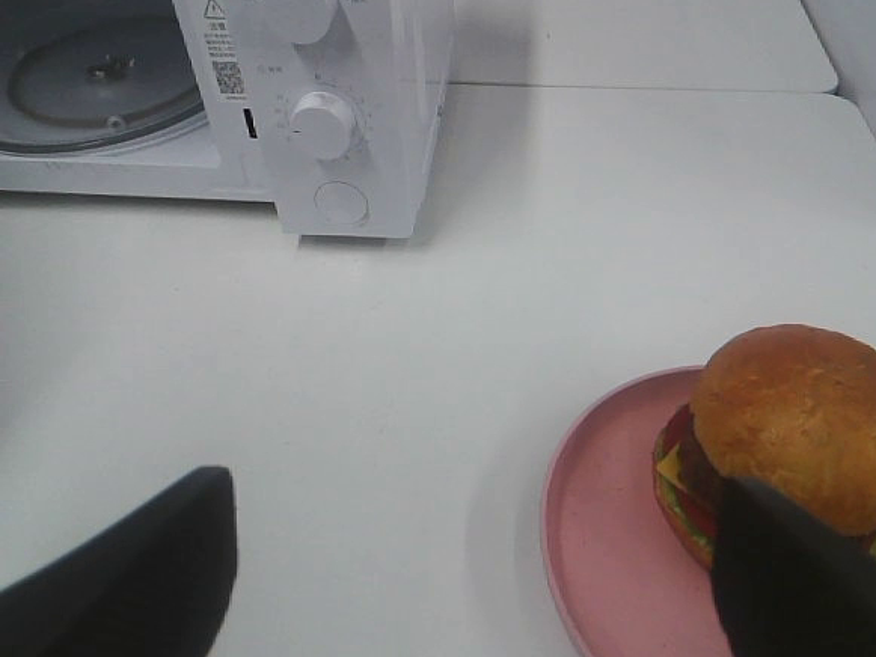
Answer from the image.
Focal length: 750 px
The round pink plate located at x=603, y=508 lies to the gripper's right.
The axial distance from the jaws to the burger located at x=807, y=424 is 13 centimetres.
The approach-axis offset between the TCP and the round pink plate located at x=603, y=508 is 21 centimetres.
To bring the tool in line with the burger located at x=807, y=424, nudge it right.
